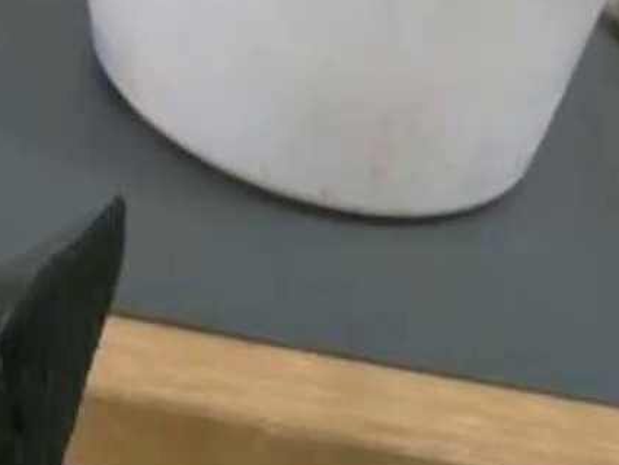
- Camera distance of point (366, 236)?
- About 22.7 cm.
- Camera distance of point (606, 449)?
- About 18.6 cm.
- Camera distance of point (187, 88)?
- About 22.0 cm.
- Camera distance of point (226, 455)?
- About 17.8 cm.
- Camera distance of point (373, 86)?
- About 20.3 cm.
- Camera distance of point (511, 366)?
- About 20.0 cm.
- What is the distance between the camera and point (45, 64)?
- About 25.9 cm.
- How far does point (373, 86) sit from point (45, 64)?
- About 12.7 cm.
